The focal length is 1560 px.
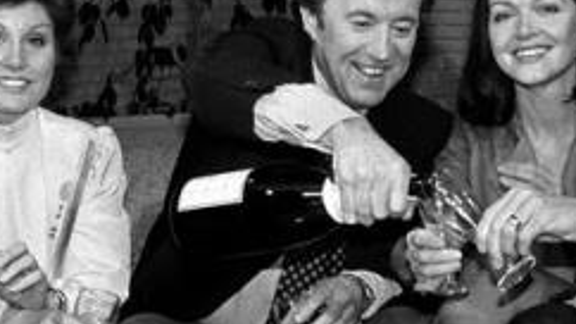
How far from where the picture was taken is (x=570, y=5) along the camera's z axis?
2824 millimetres

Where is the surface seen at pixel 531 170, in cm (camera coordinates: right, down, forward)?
(43, 1, 276)

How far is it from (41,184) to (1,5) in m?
0.33

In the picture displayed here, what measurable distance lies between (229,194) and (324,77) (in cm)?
46

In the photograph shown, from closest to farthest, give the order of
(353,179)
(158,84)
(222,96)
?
(353,179) < (222,96) < (158,84)

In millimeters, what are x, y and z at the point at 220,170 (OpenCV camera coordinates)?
(-116, 14, 2668)

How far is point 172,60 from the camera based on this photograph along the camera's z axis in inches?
281

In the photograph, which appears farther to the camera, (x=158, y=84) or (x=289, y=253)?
(x=158, y=84)

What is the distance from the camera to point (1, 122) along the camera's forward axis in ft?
9.32

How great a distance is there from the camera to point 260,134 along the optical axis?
2.54 m

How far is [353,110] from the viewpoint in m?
2.64

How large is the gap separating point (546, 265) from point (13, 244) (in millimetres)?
961

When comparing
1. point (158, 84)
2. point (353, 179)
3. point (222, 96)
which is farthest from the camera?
point (158, 84)

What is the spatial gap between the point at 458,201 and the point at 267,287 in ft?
1.90

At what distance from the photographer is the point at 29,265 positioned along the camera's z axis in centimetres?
243

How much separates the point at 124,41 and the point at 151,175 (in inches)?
181

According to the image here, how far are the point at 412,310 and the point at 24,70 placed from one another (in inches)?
32.0

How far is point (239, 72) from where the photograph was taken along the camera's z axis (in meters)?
2.63

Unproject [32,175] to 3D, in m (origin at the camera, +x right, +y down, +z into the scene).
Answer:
(-0.46, 0.02, 2.82)

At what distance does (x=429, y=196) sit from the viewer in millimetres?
2255

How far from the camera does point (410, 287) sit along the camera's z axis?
2.78 metres

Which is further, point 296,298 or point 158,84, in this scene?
point 158,84
